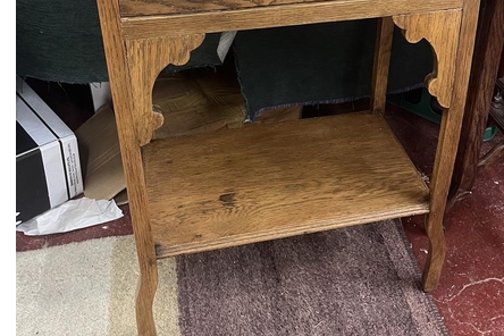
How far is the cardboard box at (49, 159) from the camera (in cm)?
147.6
